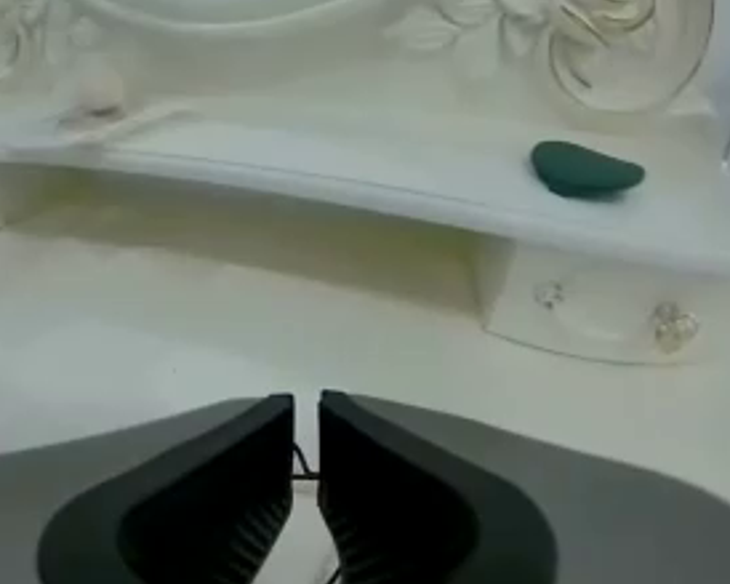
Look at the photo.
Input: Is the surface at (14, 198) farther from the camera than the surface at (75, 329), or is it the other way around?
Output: Between the surface at (14, 198) and the surface at (75, 329), the one lying at greater depth is the surface at (14, 198).
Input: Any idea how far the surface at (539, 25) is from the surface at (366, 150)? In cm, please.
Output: In the real scene, the surface at (539, 25) and the surface at (366, 150) are separated by 14.2 centimeters, point to point.
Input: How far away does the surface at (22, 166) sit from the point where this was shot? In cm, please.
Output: From the lens, the surface at (22, 166) is about 25.7 centimeters away.
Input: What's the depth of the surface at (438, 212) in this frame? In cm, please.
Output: The surface at (438, 212) appears at a camera distance of 17.1 centimeters.
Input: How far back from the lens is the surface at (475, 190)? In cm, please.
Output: As far as I can tell, the surface at (475, 190) is 17.5 centimeters from the camera.
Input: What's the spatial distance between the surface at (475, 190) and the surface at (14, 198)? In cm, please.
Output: Taking depth into account, the surface at (475, 190) and the surface at (14, 198) are 36.0 centimeters apart.
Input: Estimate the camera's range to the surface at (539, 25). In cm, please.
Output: The photo places the surface at (539, 25) at a depth of 20.8 centimeters.
